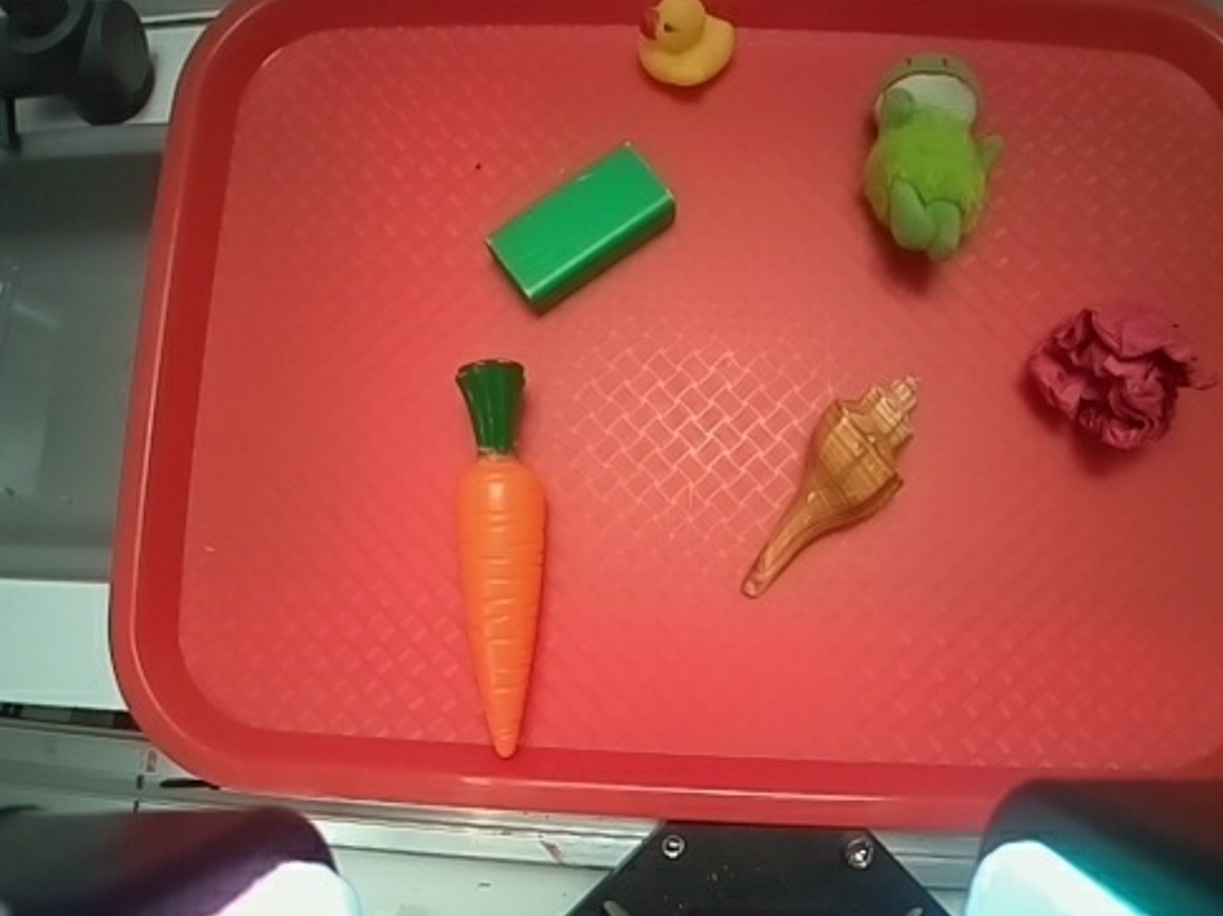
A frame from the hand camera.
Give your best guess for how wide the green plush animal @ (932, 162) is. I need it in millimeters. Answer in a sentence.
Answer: Side to side, the width of the green plush animal @ (932, 162) is about 35 mm.
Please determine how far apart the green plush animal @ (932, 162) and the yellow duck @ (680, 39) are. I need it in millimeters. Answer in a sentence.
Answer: The actual distance between the green plush animal @ (932, 162) and the yellow duck @ (680, 39) is close to 96 mm.
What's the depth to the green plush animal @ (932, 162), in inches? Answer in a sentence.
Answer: The camera is separated from the green plush animal @ (932, 162) by 9.6 in.
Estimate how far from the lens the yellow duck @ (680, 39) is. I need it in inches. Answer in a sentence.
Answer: The yellow duck @ (680, 39) is at a depth of 10.6 in.
